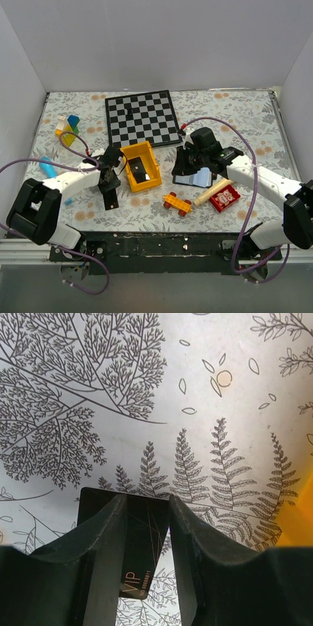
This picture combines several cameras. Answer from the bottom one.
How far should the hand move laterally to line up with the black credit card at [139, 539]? Around 0.5 centimetres to the left.
